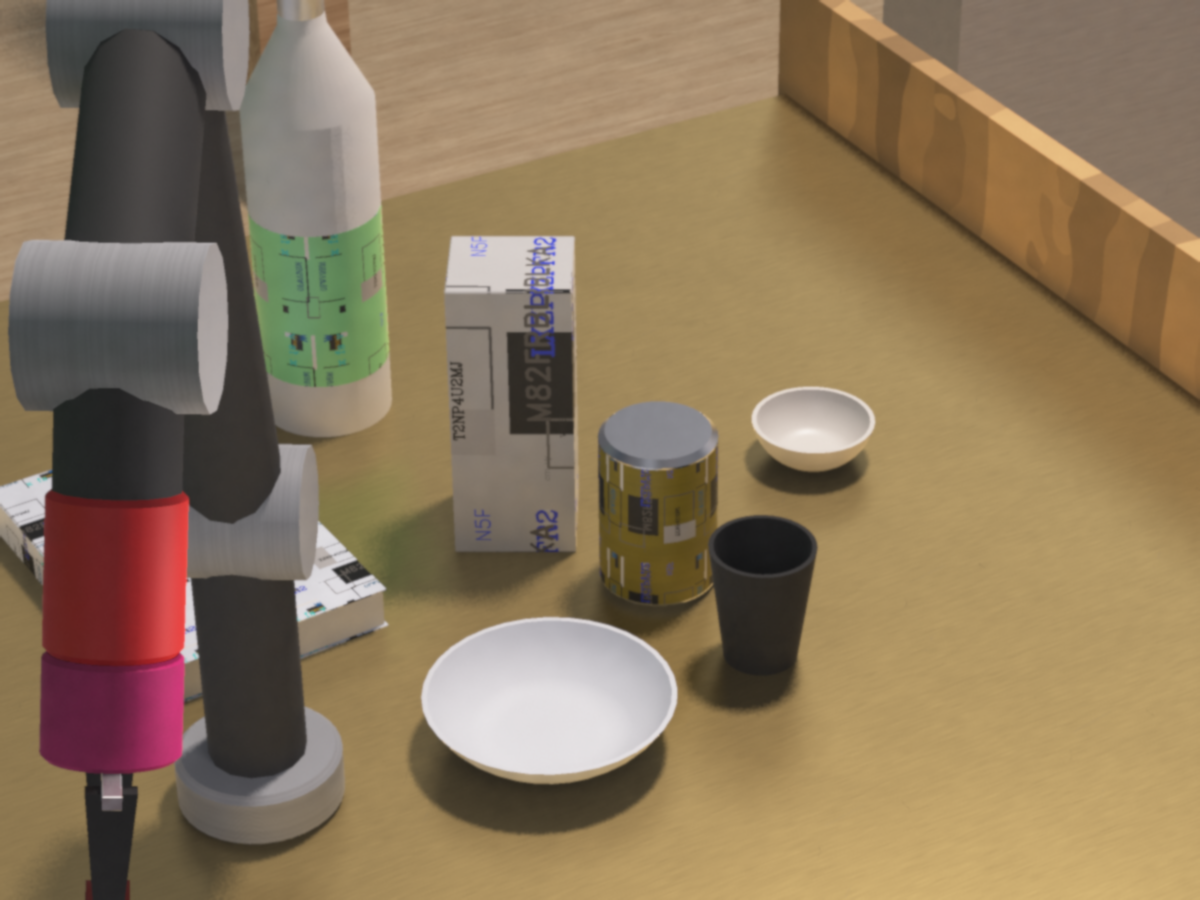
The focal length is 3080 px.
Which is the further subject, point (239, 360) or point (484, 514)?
point (484, 514)

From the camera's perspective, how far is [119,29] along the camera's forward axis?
1362mm

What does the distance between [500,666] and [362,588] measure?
0.11 m

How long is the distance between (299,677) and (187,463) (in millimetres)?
177

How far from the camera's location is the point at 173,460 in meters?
1.30

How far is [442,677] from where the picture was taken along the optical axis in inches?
71.41

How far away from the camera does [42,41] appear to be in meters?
4.12

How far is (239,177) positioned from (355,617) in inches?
77.61

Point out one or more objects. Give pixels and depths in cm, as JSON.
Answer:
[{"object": "bowl", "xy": [813, 427], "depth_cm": 207.6}, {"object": "cup", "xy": [761, 590], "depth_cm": 181.2}]

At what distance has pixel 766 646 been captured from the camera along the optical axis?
1.84 m

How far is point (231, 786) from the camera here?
1720 mm

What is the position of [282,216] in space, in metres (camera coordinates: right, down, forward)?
(-0.206, -0.151, 1.995)

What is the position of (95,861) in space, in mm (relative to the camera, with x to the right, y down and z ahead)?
(-213, 174, 1300)

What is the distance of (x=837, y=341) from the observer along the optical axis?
7.159ft

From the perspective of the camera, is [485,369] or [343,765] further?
[485,369]

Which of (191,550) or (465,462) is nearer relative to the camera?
(191,550)

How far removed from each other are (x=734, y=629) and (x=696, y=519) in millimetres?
82

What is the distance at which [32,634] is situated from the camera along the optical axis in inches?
74.79
